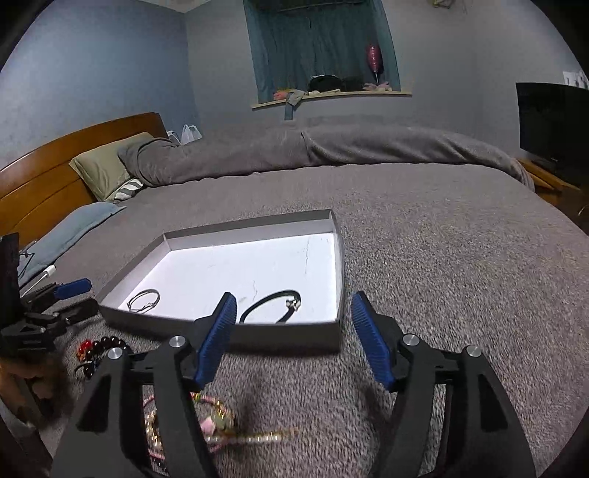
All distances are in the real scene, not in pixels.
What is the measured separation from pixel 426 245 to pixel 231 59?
2.597 m

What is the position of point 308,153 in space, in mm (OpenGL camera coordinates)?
(56, 286, -695)

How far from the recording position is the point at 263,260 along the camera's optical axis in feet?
0.933

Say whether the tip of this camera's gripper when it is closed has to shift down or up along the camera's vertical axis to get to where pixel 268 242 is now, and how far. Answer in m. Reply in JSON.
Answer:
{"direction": "up", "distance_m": 0.036}

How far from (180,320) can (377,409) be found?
15.7 cm

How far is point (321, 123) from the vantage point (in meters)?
1.077

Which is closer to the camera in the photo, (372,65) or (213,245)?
(213,245)

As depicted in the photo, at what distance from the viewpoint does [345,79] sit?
6.414 ft

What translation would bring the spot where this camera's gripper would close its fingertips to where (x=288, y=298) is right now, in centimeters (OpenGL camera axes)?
(-0.4, -1.8, -8.4)

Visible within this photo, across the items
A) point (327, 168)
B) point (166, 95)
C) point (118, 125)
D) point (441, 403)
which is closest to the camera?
point (441, 403)

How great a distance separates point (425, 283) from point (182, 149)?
1315 mm

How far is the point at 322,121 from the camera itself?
1103mm

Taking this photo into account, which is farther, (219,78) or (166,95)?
(219,78)

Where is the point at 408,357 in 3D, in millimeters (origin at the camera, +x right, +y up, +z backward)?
(42, -41, -65)

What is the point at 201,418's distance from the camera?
0.113 metres

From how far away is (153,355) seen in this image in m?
0.065

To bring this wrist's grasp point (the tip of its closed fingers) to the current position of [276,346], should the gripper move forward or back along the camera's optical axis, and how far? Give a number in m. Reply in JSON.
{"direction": "forward", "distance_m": 0.026}

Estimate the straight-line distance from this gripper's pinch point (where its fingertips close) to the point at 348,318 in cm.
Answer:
7.7

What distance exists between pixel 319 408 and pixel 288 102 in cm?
236.0

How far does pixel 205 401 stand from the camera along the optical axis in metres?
0.125

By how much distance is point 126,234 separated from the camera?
51.1 cm

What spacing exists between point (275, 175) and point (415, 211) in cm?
45.8

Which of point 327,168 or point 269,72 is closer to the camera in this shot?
point 327,168

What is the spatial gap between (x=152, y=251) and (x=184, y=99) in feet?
7.676

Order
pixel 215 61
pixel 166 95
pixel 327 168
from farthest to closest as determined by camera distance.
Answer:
pixel 215 61 > pixel 166 95 > pixel 327 168

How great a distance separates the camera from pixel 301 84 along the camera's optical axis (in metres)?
2.270

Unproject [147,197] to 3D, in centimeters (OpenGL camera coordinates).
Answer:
(-63.2, 19.3, -84.0)
